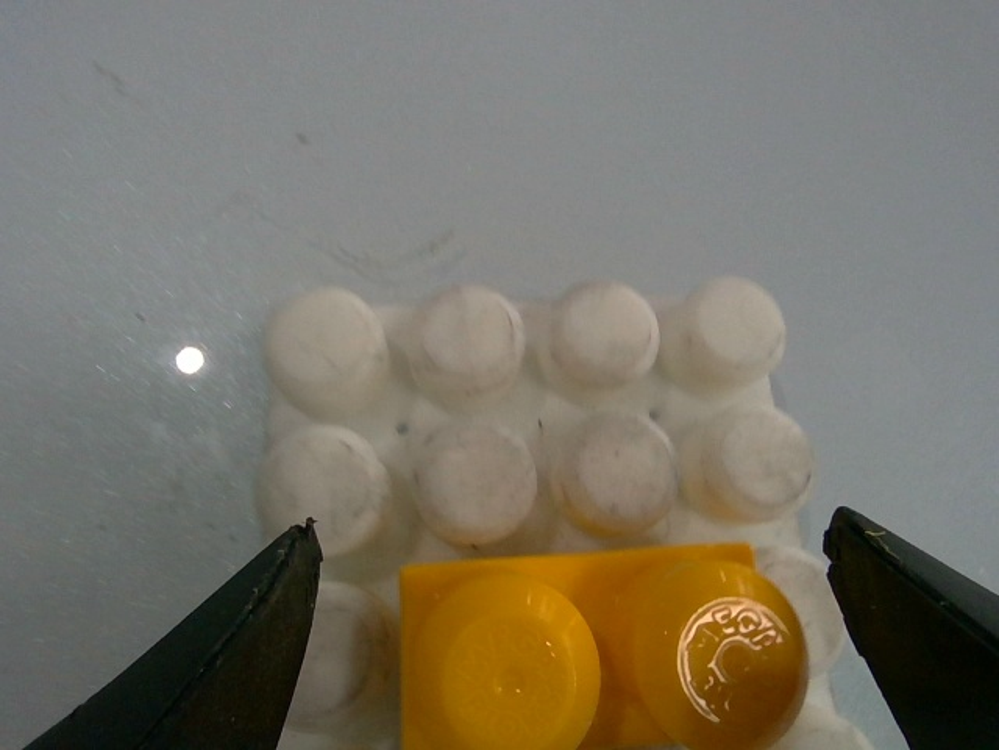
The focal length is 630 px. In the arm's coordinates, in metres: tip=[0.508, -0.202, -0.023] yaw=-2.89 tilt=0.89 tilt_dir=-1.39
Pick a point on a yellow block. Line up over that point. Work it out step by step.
Yellow block: pixel (601, 650)
Going straight down, the gripper lands at: (520, 542)
Offset right in the image ≈ 0.008 m
Offset up in the image ≈ -0.021 m
Image right, in the arm's axes = (cos(yaw), sin(yaw)) = (cos(-2.89), sin(-2.89)) = (-0.969, -0.249)
Image up, in the arm's axes = (-sin(yaw), cos(yaw)) = (0.249, -0.969)
Move = offset right * image right + offset up * image up = 0.008 * (-0.969, -0.249) + (-0.021) * (0.249, -0.969) = (-0.013, 0.018) m
Target = tip + move = (0.508, -0.202) + (-0.013, 0.018) = (0.495, -0.184) m
Distance to move = sqrt((-0.013)^2 + 0.018^2) = 0.022 m
Lined up to begin with (within 0.02 m)? 0.022 >= 0.02, so no
